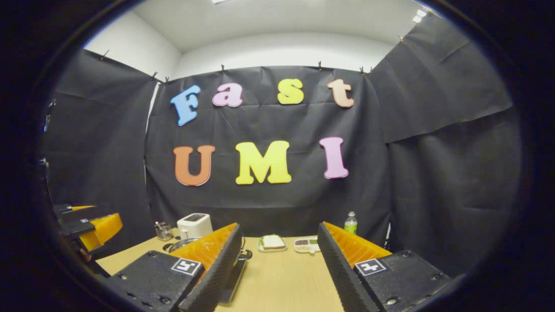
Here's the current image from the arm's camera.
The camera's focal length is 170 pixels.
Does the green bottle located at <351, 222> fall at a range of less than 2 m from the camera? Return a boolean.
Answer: True
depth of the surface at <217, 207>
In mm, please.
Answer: About 989 mm.
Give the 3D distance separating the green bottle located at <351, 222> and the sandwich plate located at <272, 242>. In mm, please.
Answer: About 401 mm.
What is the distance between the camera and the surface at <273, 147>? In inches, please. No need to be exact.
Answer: About 43 in.
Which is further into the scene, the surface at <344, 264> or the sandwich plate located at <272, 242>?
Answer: The sandwich plate located at <272, 242>.
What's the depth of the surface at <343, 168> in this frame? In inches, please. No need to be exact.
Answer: About 40 in.
